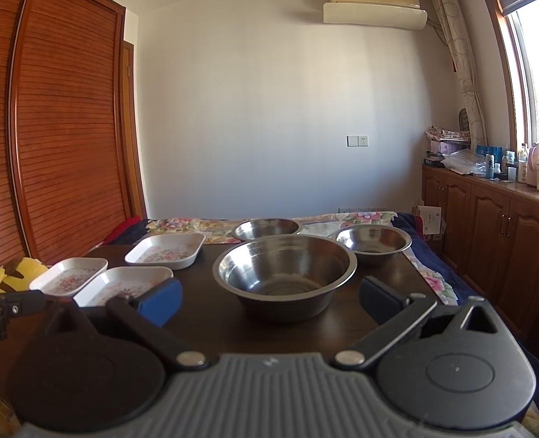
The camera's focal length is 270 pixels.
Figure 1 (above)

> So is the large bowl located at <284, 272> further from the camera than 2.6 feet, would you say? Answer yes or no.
No.
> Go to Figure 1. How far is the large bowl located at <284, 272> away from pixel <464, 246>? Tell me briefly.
5.2 feet
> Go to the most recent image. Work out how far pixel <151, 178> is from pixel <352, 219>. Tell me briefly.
Somewhere around 5.9 feet.
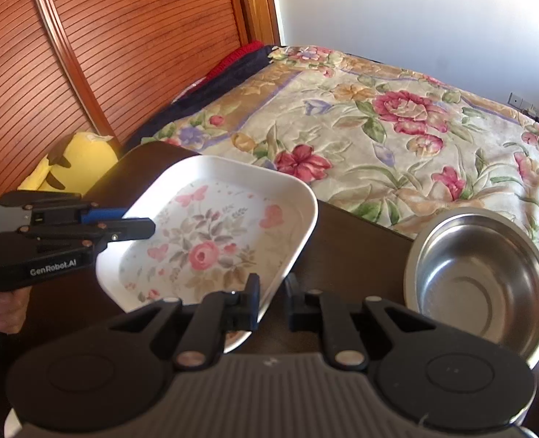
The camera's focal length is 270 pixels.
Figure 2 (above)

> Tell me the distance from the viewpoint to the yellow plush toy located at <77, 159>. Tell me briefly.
Looks like 1.7 feet.
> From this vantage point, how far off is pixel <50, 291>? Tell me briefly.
Looks like 0.7 feet.
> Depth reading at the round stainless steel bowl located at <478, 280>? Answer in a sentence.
That's 0.5 feet.
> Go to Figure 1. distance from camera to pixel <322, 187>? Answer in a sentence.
I'd say 7.0 feet.
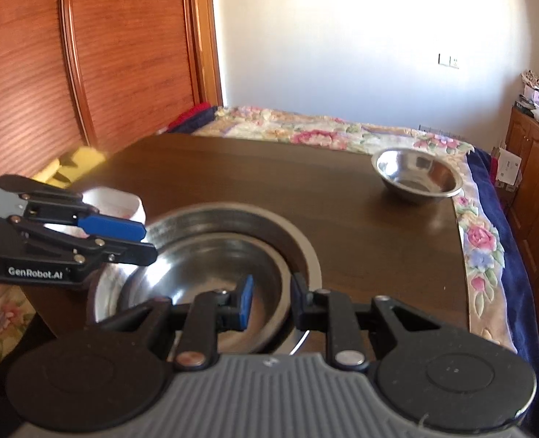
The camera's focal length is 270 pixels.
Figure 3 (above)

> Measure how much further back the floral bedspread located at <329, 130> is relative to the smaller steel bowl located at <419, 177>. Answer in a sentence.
My estimate is 2.9 feet.
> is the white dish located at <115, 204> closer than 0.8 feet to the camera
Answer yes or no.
No.
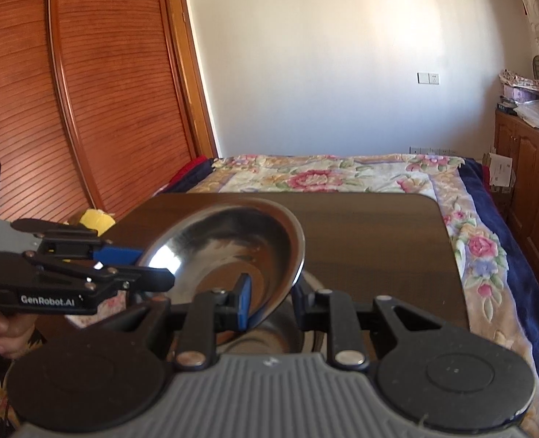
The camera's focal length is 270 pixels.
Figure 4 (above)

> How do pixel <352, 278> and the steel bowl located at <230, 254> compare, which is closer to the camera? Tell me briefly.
Looks like the steel bowl located at <230, 254>.
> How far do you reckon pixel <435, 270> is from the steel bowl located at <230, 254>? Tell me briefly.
Around 0.8 feet.
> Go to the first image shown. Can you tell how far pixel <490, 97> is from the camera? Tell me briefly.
Estimated at 4.2 feet.
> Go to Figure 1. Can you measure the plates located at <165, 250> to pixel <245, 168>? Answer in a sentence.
That's roughly 5.6 feet.
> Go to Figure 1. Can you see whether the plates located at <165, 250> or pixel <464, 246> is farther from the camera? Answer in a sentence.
Pixel <464, 246> is the farther one.
